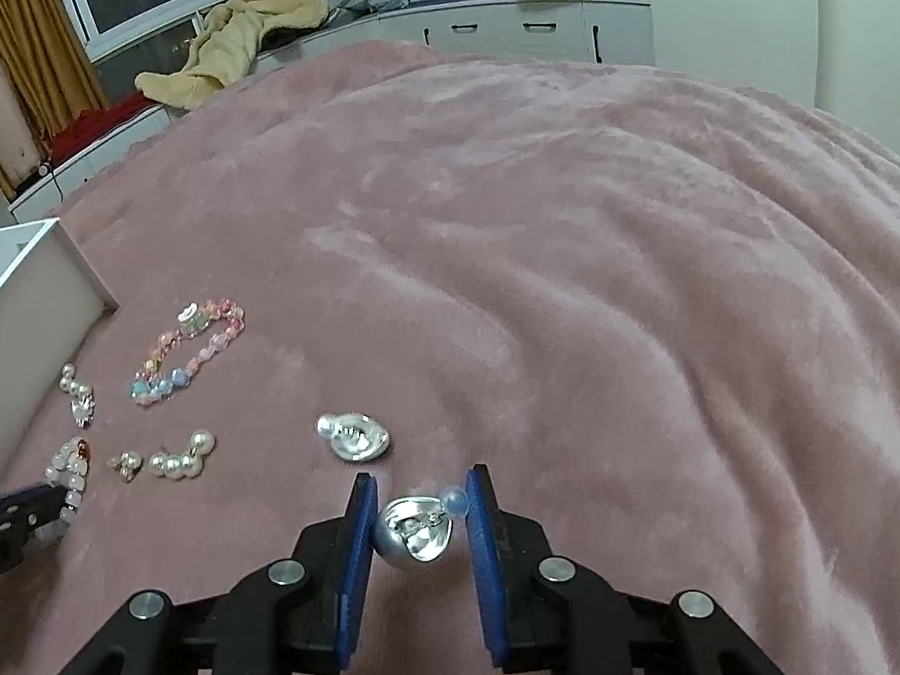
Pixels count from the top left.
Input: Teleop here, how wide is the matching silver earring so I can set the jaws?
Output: Maybe 2.1 cm.
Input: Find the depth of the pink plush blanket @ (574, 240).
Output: Roughly 22.3 cm from the viewpoint.
